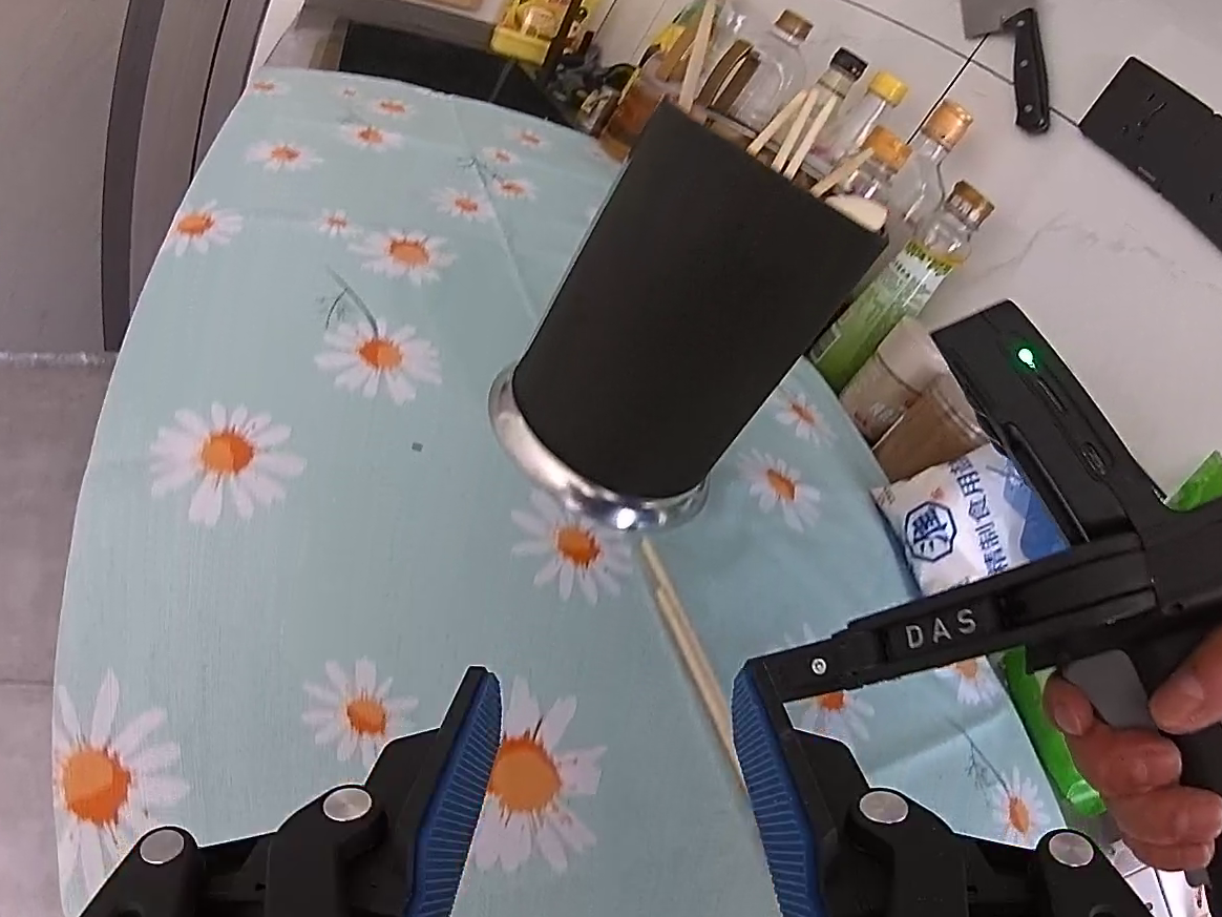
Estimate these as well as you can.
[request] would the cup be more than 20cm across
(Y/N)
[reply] N
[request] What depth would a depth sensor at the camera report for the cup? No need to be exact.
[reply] ~23cm
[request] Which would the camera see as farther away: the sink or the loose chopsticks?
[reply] The sink
